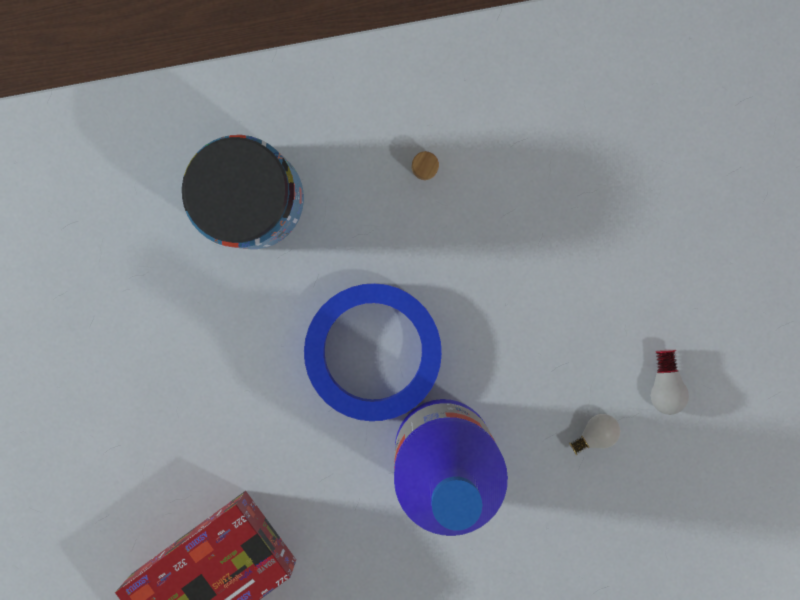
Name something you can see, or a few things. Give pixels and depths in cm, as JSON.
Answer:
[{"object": "cylinder", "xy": [425, 165], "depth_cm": 120.1}, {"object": "bottle", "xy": [448, 468], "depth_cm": 98.6}]

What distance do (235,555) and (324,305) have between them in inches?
7.89

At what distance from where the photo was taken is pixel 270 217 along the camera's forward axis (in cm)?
109.6

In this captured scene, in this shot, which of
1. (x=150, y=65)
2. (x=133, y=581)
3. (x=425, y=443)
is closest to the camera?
(x=425, y=443)

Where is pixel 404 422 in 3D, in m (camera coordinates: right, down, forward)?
(0.003, 0.094, 1.203)

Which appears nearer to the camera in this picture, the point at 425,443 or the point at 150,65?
the point at 425,443

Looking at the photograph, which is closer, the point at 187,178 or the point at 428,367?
the point at 187,178

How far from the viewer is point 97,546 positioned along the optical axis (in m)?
1.24

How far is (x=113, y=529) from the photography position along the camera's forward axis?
48.64 inches

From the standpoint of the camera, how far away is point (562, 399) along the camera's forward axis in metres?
1.23

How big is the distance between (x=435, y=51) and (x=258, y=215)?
22.7cm

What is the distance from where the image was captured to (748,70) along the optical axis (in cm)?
122.8

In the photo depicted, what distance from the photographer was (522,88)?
1228mm

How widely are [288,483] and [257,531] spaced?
0.08m

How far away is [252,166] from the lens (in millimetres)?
1095

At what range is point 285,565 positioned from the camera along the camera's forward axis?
117.8 centimetres

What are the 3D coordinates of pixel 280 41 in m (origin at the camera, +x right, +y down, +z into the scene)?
(-0.163, -0.353, 2.149)

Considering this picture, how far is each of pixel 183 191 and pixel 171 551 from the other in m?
0.27
